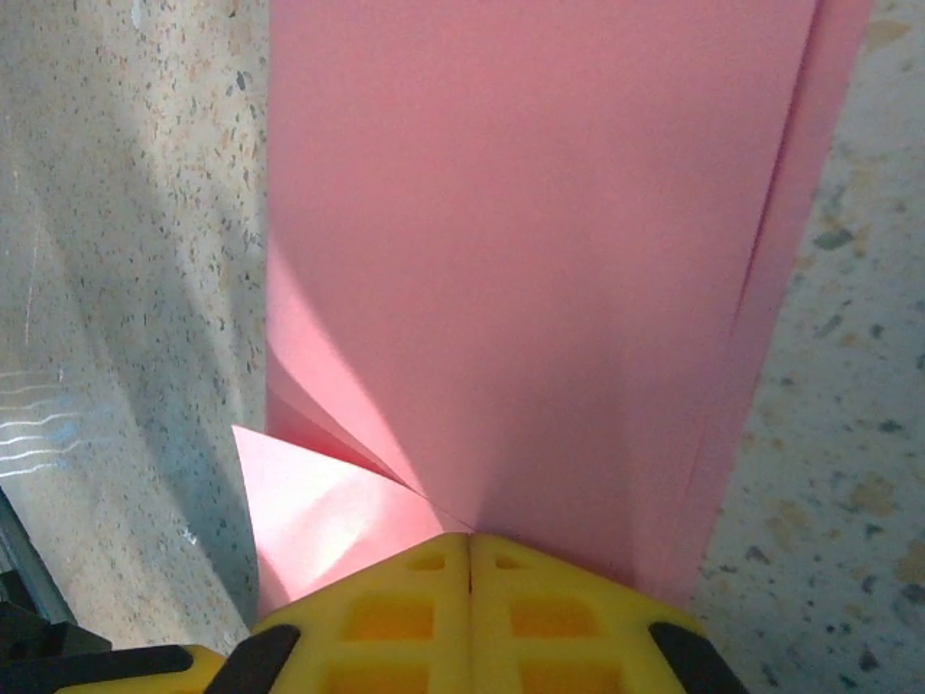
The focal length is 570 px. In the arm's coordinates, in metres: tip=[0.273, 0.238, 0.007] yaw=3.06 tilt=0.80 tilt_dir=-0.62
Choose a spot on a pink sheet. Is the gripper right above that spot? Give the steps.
Pink sheet: at (518, 188)
Where the gripper would land: (482, 558)
Error right in the picture ~ 0.009 m
Error up in the picture ~ 0.059 m
Picture right, in the arm's axes = (cos(yaw), sin(yaw)) = (cos(3.06), sin(3.06)) = (-0.997, 0.082)
Picture up, in the arm's axes = (-sin(yaw), cos(yaw)) = (-0.082, -0.997)
Move = error right * picture right + error up * picture up = 0.009 * (-0.997, 0.082) + 0.059 * (-0.082, -0.997) = (-0.014, -0.058) m
Goal = tip + move = (0.273, 0.238) + (-0.014, -0.058) = (0.259, 0.180) m
Distance to move = sqrt((-0.014)**2 + (-0.058)**2) = 0.060 m
Lined up (within 0.02 m)? 0.060 >= 0.02, so no
